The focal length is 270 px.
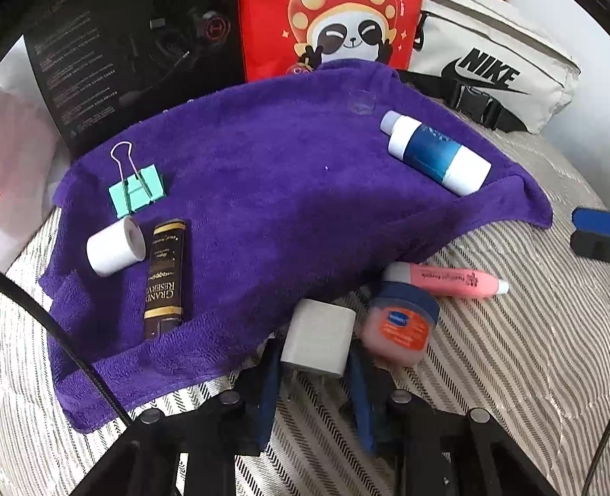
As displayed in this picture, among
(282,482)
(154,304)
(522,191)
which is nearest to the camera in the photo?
(282,482)

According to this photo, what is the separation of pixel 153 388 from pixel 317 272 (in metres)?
0.09

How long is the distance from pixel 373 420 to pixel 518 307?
14.0 cm

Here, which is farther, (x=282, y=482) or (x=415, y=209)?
(x=415, y=209)

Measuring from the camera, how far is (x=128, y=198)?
163mm

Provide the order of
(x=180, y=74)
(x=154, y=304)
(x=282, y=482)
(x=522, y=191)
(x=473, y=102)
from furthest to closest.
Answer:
(x=473, y=102) → (x=180, y=74) → (x=522, y=191) → (x=154, y=304) → (x=282, y=482)

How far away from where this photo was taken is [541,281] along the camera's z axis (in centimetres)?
14.2

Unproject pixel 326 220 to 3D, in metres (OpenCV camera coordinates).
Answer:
(0.013, -0.016, 0.161)

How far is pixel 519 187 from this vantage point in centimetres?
15.0

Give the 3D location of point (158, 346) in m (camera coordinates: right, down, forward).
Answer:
(-0.057, 0.036, 0.086)

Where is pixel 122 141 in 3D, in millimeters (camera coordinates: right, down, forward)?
(-162, -100, 182)

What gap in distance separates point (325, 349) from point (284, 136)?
0.18 meters

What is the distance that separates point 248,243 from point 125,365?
94 mm

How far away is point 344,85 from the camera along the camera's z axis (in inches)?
9.63

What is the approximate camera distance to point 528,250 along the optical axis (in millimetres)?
157

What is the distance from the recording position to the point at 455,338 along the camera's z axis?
12.3 centimetres

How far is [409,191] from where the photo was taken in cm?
17.8

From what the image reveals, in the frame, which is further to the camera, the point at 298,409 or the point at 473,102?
the point at 473,102

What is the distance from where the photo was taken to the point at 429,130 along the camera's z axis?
16.7cm

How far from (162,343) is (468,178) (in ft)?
0.65

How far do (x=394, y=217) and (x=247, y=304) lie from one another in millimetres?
111

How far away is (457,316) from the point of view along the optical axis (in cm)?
13.0

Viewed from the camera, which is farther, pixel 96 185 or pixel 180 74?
pixel 180 74
